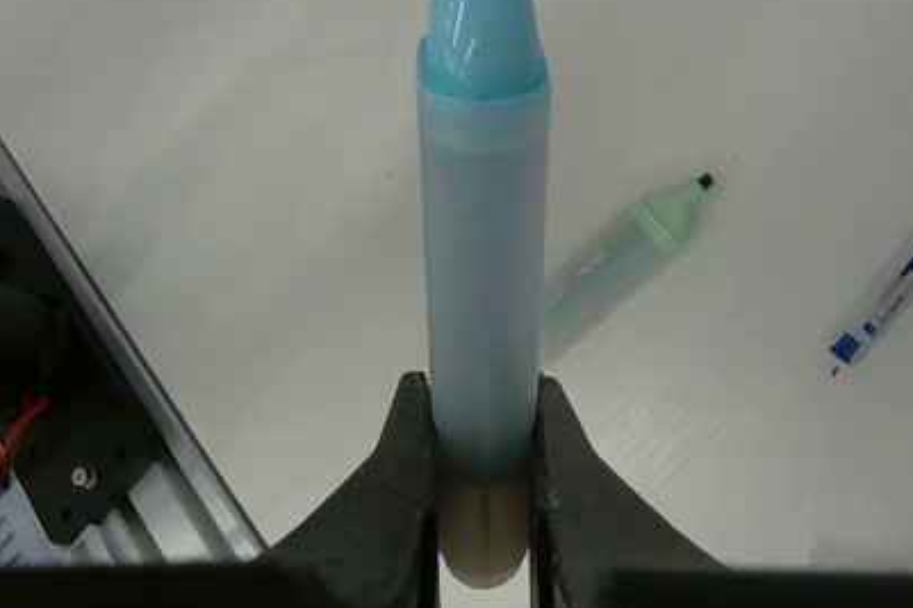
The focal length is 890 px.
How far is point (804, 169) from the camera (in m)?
0.321
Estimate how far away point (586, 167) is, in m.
0.356
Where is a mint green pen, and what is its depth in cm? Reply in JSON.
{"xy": [627, 253], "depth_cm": 33.1}
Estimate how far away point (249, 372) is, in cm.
39.8
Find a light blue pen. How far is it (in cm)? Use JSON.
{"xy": [479, 58], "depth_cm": 8.6}
